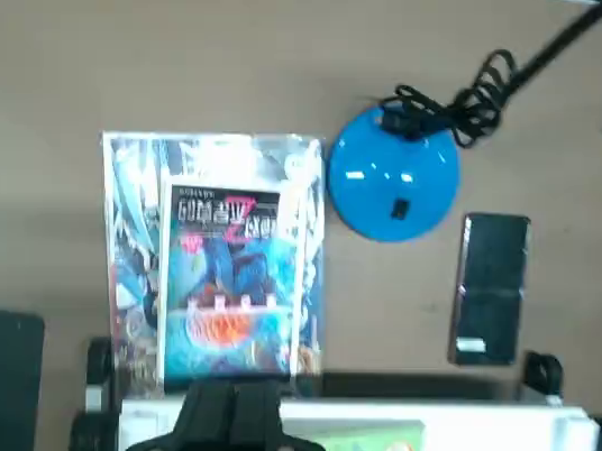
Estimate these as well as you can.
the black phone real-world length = 16 centimetres
